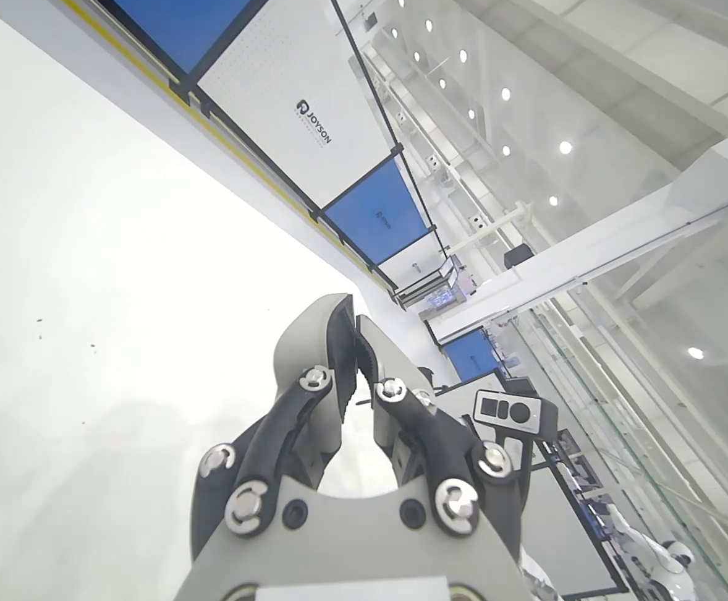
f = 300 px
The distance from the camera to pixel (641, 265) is 11 feet.
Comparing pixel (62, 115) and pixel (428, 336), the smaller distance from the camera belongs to pixel (62, 115).
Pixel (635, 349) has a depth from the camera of 13 feet.
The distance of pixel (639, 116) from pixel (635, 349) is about 10 feet.
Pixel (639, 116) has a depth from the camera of 9 feet.
